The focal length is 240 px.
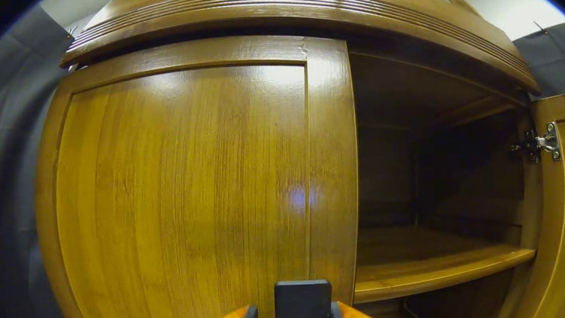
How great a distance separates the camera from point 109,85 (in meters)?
0.151

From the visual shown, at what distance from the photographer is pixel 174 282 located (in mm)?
134

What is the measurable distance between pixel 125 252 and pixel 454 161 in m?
0.518

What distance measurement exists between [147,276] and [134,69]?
0.181 m

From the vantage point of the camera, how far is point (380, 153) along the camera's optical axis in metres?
0.514

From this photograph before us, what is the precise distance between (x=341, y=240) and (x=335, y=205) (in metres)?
0.028

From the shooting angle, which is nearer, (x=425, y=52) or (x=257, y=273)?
(x=257, y=273)

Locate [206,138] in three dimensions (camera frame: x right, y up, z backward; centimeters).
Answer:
(-5.0, 1.6, -15.0)

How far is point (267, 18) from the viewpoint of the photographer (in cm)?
15.8

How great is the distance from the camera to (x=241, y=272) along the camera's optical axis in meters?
0.139

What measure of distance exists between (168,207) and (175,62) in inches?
4.80

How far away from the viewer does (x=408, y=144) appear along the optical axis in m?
0.522

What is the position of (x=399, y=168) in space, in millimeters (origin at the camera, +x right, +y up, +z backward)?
(274, -17, -515)

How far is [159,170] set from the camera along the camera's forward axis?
0.478 feet

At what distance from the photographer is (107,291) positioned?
12.6 centimetres

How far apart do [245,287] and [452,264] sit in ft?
0.745

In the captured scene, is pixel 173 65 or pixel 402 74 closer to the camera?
pixel 173 65

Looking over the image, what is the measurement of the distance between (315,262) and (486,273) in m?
0.209

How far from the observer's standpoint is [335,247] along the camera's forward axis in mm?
145

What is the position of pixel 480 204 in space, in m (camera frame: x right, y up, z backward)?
(0.330, -0.067, -0.290)

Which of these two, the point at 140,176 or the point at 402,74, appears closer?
the point at 140,176
